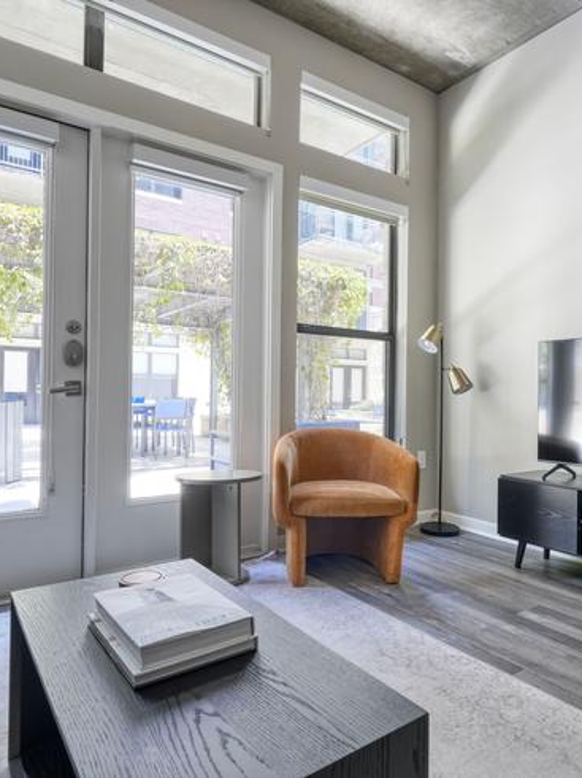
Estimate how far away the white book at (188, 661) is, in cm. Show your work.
Endpoints: (88, 626), (257, 647)
Actual span ≈ 32.1 cm
Apparent span = √((257 − 88)² + (647 − 626)²) = 170 px
Focal length ≈ 530 px
Depth = focal length × actual span ÷ apparent span = 530 × 32.1 ÷ 170 = 100.1 cm
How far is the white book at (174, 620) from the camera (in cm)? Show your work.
Endpoints: (94, 596), (255, 627)
Actual span ≈ 32.2 cm
Apparent span = √((255 − 94)² + (627 − 596)²) = 164 px
Depth = focal length × actual span ÷ apparent span = 530 × 32.2 ÷ 164 = 104.1 cm
